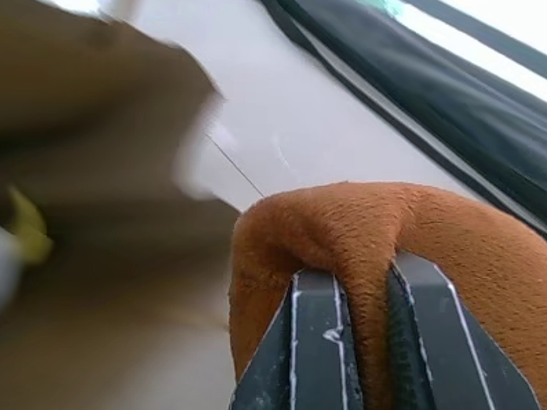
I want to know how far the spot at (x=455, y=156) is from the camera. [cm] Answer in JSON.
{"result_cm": 49.8}
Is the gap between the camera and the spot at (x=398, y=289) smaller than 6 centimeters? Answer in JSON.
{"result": false}
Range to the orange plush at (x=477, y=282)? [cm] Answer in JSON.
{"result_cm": 10.1}
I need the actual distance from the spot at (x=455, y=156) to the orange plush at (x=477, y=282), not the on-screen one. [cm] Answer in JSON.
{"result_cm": 42.2}
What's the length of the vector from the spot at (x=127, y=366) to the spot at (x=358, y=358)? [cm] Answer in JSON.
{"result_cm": 18.8}
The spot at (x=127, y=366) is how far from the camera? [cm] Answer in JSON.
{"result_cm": 24.2}
